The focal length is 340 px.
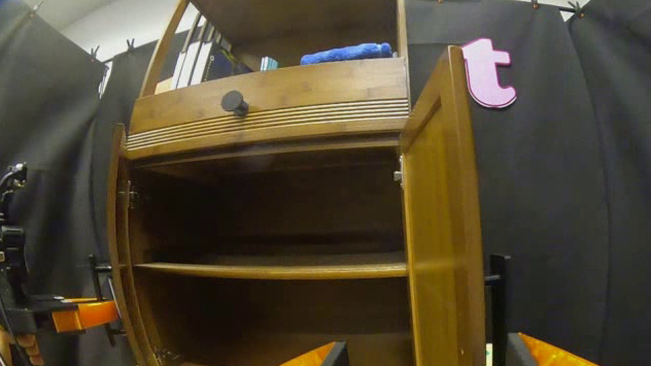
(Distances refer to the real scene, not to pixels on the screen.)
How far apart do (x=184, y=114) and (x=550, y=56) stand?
1.211 meters

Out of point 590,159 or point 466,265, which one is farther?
point 590,159

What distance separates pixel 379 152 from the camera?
0.584 metres

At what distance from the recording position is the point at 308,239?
2.834ft

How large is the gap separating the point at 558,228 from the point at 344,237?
2.194 ft

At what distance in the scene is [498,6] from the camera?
1.061 metres

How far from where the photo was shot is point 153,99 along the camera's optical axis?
1.966 feet

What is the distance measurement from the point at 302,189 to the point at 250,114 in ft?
1.207

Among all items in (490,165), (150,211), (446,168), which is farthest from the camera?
(490,165)

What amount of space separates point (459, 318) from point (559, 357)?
5.53 inches

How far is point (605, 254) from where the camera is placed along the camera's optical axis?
2.459ft

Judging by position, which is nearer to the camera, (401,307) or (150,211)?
(150,211)

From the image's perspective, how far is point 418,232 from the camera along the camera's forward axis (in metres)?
0.399

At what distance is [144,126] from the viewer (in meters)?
0.591

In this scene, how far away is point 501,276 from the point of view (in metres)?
0.223

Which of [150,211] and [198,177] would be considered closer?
[150,211]

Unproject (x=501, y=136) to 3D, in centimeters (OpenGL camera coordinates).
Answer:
(55.0, 17.8, -93.6)

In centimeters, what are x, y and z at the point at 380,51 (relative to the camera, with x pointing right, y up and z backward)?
(9.1, 28.7, -58.4)

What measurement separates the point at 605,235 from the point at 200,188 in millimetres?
1256

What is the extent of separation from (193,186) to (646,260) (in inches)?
51.69

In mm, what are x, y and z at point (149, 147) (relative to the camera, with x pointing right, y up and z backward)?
(-351, 80, -583)

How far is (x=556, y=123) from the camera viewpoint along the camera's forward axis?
0.890 m

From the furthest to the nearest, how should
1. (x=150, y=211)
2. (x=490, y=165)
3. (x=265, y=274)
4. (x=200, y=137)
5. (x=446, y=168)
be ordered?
(x=490, y=165), (x=150, y=211), (x=200, y=137), (x=265, y=274), (x=446, y=168)
